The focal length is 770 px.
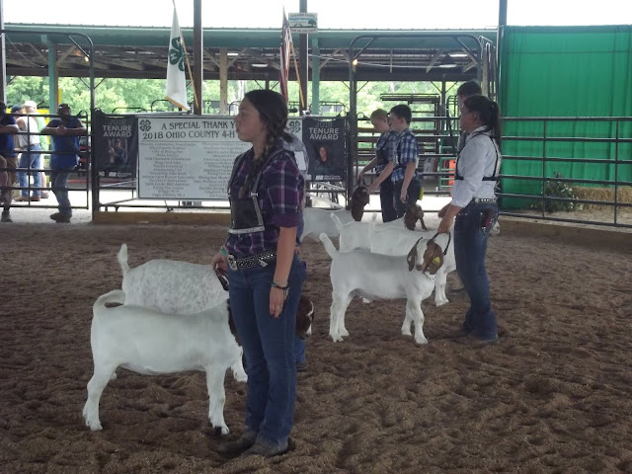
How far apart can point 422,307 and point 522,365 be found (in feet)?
5.80

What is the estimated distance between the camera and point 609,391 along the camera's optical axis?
178 inches

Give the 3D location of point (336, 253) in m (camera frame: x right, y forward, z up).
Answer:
(0.15, 5.54, -0.12)

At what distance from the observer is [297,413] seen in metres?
4.15

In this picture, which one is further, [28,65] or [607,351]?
[28,65]

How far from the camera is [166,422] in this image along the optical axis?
3957mm

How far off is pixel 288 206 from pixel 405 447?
1.34 meters

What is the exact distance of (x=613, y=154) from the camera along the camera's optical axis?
13250 mm

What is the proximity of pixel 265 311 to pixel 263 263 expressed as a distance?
0.21 m

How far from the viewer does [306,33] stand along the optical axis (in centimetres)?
1348

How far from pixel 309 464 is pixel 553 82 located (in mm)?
11652

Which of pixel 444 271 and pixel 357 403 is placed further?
pixel 444 271

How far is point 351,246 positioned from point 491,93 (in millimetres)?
6579

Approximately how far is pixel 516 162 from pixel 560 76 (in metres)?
1.75

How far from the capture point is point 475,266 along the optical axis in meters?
5.42

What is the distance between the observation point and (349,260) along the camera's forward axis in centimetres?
554

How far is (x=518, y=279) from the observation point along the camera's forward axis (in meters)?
8.04

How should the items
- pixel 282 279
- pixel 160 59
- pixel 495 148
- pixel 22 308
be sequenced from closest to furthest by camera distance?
pixel 282 279, pixel 495 148, pixel 22 308, pixel 160 59

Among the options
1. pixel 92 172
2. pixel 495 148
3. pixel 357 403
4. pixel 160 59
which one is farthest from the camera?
pixel 160 59

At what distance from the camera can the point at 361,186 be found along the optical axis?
7.71 m

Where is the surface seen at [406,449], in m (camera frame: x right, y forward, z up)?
(0.43, 3.63, -1.00)

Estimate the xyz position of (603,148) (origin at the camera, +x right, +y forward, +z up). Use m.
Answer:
(4.97, 13.29, 1.52)

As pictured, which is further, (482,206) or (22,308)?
(22,308)
